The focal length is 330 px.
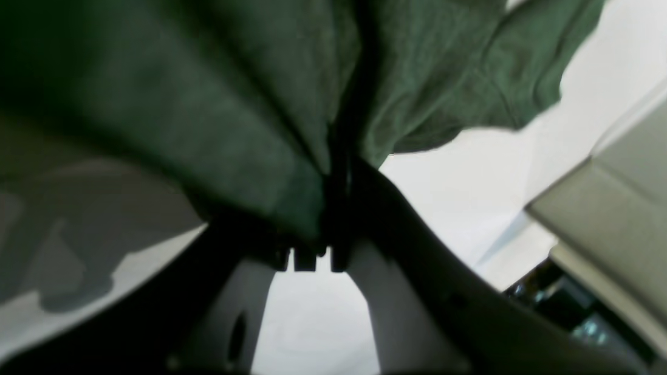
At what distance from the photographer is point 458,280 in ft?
0.204

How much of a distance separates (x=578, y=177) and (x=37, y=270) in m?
0.540

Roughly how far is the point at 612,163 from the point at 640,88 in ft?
0.312

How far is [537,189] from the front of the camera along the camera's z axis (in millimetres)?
432

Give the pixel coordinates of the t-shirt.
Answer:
[242,82]

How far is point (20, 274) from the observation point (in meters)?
0.093

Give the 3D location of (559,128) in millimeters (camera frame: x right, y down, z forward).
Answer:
(206, -54, 314)

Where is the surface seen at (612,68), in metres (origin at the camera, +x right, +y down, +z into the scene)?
(0.236, -0.101, 0.289)

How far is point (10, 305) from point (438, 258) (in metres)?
0.126

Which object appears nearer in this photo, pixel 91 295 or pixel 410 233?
pixel 410 233

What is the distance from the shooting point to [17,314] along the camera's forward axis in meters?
0.101

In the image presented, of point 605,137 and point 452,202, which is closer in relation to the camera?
point 452,202

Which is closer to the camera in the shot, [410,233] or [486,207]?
[410,233]

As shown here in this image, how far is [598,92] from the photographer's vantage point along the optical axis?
1.009 feet

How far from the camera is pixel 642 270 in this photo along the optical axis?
38.9 cm

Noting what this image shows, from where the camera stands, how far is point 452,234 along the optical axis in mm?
350

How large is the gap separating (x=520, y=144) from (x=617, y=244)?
244 millimetres

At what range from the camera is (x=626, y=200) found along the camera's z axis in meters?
0.423
